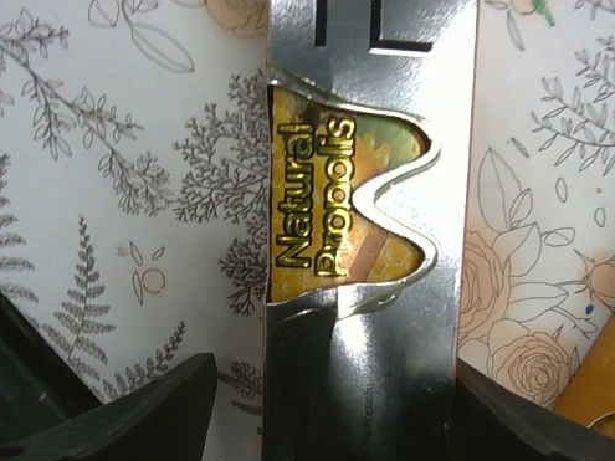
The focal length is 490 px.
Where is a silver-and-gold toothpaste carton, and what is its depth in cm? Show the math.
Location: (372, 80)
Edges: (270, 259), (460, 262)
Apparent size = sqrt((460 - 270)**2 + (262 - 259)**2) = 190 px
Physical size ~ 4.3 cm
Depth = focal length * physical size / apparent size = 490 * 4.3 / 190 = 11.1 cm
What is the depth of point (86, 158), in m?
0.144
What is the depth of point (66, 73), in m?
0.141
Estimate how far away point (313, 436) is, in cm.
11.5
